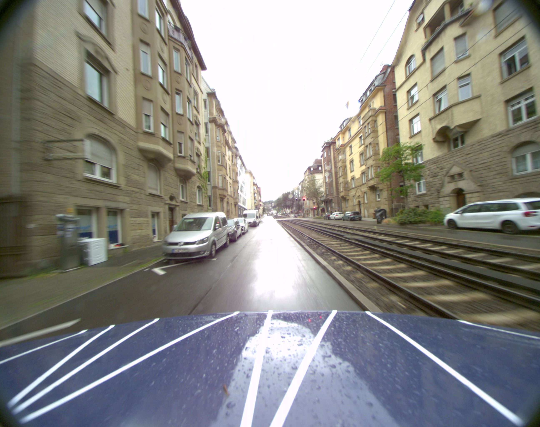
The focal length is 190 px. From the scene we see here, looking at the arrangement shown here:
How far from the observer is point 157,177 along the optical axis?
12.0 m

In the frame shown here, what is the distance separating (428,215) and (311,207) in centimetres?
5792

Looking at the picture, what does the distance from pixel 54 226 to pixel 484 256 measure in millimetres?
13315

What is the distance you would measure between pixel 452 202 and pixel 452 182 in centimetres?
178

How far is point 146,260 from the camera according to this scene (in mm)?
7394

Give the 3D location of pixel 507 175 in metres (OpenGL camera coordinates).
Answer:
(15.96, 2.70, -12.78)

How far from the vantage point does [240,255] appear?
26.6 feet

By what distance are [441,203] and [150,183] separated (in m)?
24.0

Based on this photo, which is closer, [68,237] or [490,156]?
[68,237]

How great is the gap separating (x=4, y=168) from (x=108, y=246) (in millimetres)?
3840

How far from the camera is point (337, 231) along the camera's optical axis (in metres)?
15.1

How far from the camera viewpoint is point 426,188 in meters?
20.3

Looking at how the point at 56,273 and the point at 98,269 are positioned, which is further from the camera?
the point at 98,269

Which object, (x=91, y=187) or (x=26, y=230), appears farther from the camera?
(x=91, y=187)

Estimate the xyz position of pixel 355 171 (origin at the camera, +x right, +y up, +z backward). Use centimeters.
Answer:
(1570, 812, -3513)

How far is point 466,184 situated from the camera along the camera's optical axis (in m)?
15.3

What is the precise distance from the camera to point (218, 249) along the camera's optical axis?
7930mm

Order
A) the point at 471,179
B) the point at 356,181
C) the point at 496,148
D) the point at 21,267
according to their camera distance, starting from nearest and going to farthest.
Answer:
the point at 21,267
the point at 496,148
the point at 471,179
the point at 356,181

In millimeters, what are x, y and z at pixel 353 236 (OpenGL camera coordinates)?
(5374, -1332, -12358)

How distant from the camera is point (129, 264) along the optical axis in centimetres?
702

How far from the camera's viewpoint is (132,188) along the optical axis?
9498mm

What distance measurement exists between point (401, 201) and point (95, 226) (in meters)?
30.8

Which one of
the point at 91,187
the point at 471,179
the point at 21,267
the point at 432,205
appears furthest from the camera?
the point at 432,205
